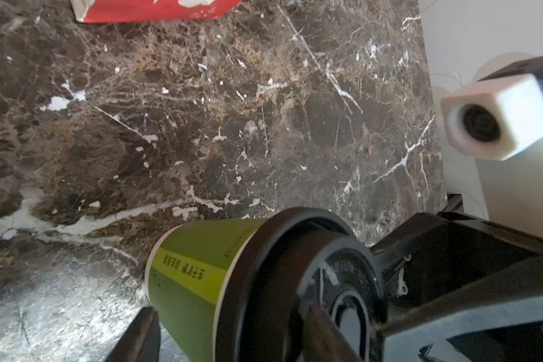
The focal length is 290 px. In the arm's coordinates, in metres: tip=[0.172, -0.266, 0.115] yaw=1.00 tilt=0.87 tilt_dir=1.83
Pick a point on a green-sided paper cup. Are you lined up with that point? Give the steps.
Green-sided paper cup: pixel (193, 258)
Spot straight below the gripper: (228, 322)
Gap right in the picture ≈ 0.015 m, after correcting for the viewing angle (in raw pixels, the point is left of the landing spot)
Gap up in the picture ≈ 0.011 m
Picture right, in the arm's axes = (cos(yaw), sin(yaw)) = (cos(1.00), sin(1.00)) = (0.540, 0.841)
Picture up, in the arm's axes = (-sin(yaw), cos(yaw)) = (-0.841, 0.540)
Move = gap right × picture right + gap up × picture up = 0.015 × (0.540, 0.841) + 0.011 × (-0.841, 0.540) = (-0.001, 0.019) m
Target = tip + move = (0.172, -0.266) + (-0.001, 0.019) = (0.171, -0.247) m
Length of the move = √((-0.001)² + 0.019²) = 0.019 m
Lined up (within 0.02 m)? 0.019 < 0.02, so yes
